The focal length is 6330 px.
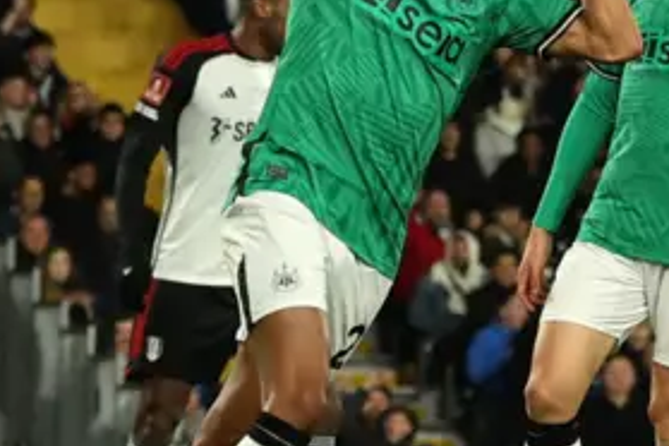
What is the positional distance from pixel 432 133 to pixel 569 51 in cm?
44

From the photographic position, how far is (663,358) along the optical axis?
1920 centimetres

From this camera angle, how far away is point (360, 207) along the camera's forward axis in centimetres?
1630

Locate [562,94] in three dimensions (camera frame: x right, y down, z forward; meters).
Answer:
(1.79, -1.01, 49.81)

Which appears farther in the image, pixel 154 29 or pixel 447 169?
pixel 154 29

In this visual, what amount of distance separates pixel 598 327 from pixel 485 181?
1126 inches

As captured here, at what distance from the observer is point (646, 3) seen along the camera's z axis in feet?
63.3

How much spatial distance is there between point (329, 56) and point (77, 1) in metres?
40.5

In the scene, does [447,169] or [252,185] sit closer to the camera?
[252,185]

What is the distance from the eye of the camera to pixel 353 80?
1630cm

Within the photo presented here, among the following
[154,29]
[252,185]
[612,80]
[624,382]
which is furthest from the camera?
[154,29]

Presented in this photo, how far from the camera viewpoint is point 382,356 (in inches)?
1863

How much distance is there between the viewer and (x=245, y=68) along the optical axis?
81.8 ft

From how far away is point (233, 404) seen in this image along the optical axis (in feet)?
53.9

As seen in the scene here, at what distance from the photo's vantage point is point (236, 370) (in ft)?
54.2

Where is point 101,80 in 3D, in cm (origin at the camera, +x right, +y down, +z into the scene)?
(-205, -126, 5583)

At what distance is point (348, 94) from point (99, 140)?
29503mm

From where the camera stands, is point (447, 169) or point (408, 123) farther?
point (447, 169)

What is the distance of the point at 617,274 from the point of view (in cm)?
1928

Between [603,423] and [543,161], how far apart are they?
286 inches

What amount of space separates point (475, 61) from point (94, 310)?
27.4m

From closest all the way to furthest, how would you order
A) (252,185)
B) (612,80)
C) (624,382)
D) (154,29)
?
(252,185), (612,80), (624,382), (154,29)

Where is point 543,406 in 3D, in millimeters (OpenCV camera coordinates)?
(627, 551, 19039)
